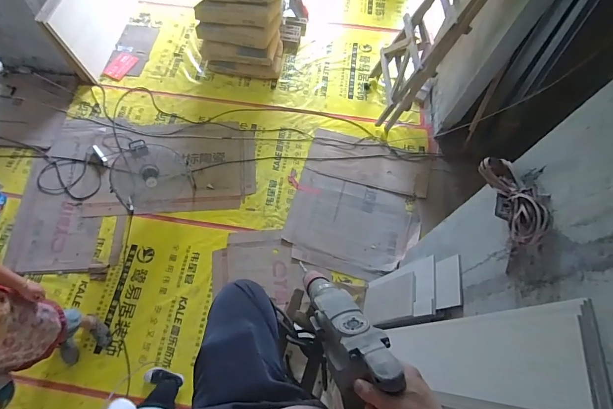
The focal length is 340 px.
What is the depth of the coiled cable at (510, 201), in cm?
110.9
